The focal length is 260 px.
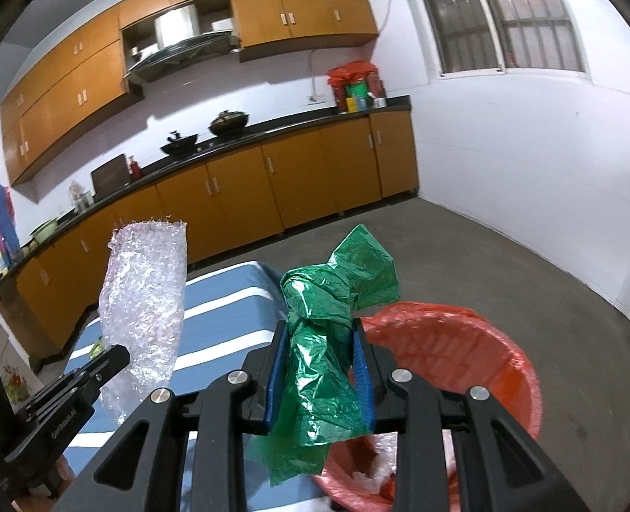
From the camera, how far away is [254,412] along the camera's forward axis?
0.064 m

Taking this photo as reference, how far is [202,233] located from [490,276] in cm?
173.7

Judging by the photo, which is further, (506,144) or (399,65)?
(399,65)

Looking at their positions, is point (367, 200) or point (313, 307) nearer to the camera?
point (313, 307)

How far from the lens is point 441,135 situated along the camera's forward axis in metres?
1.484

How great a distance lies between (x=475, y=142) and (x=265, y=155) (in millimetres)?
1313

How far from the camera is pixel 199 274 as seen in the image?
5.470ft

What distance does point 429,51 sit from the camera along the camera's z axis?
1.235 m

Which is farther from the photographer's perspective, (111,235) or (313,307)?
(111,235)

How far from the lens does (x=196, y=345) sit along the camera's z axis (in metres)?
0.367

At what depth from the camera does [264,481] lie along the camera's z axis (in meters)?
0.173

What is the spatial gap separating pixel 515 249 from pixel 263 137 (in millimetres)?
1652

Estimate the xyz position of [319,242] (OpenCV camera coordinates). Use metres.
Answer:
(0.031, -0.087, 1.691)

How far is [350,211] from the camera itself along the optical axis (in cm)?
198.3

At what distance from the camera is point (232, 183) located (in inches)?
62.48

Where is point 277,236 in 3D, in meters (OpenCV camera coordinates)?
(-0.278, -0.142, 1.904)

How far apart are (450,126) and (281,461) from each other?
1819 mm
